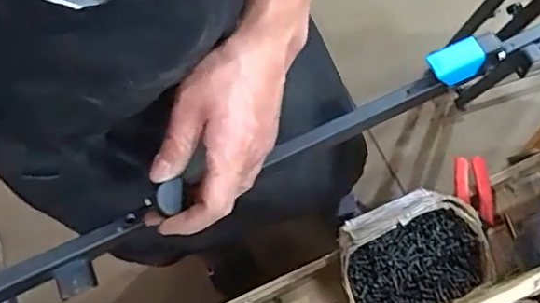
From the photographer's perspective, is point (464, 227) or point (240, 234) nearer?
point (464, 227)

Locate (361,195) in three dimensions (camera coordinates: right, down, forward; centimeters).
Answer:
(23.8, 11.0, 136.2)

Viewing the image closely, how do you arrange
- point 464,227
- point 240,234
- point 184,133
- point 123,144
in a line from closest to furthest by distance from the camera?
point 184,133, point 123,144, point 464,227, point 240,234

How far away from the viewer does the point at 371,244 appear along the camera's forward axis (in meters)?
0.66

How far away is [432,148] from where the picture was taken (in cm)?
142.5

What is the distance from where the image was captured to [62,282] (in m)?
0.50

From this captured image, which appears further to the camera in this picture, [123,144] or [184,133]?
[123,144]

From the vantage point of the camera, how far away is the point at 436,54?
0.50 metres

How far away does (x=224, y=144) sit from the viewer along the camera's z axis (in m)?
0.41

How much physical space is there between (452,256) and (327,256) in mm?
158

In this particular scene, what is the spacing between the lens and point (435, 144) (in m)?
1.43

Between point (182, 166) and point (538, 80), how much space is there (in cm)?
141.8

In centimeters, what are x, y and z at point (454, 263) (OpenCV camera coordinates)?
(22.6, 13.6, 64.0)

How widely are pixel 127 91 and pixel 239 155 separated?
0.10m

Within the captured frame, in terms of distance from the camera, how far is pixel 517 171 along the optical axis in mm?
726

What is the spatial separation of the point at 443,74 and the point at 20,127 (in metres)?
0.35

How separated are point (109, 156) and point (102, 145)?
0.02 metres

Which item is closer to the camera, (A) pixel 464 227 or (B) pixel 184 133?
(B) pixel 184 133

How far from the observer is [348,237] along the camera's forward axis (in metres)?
0.64

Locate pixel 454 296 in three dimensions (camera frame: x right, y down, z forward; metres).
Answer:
(0.221, 0.171, 0.629)

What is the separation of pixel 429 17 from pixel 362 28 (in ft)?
0.96

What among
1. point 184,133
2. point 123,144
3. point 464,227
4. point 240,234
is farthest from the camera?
point 240,234

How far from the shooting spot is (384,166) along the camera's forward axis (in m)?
1.42
